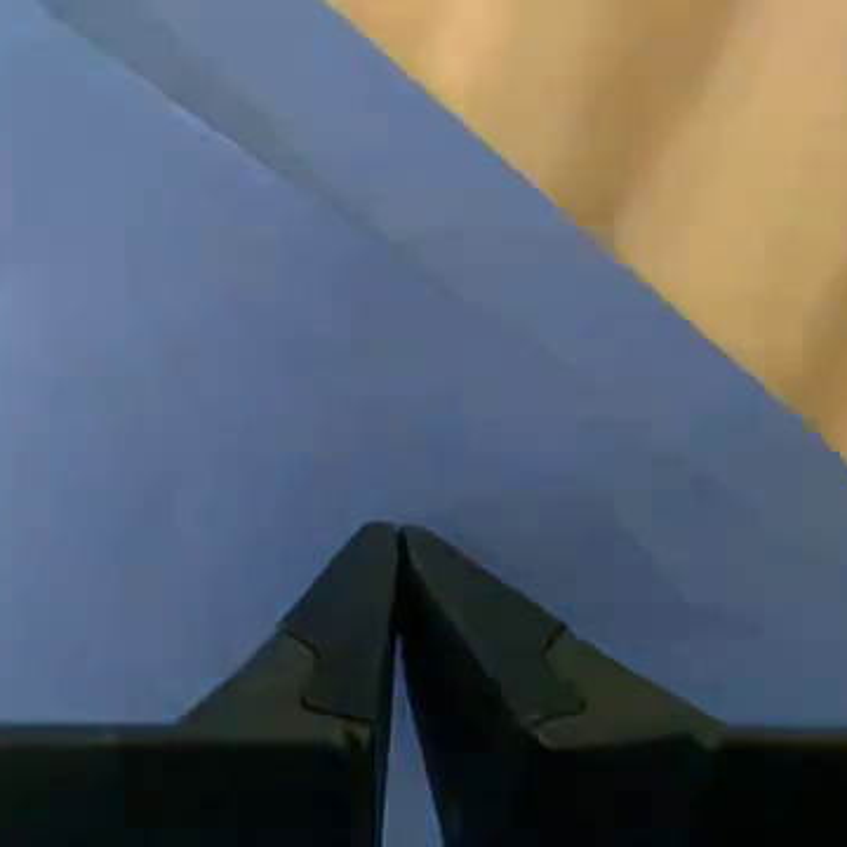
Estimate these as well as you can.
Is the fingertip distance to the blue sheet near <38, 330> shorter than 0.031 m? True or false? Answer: false
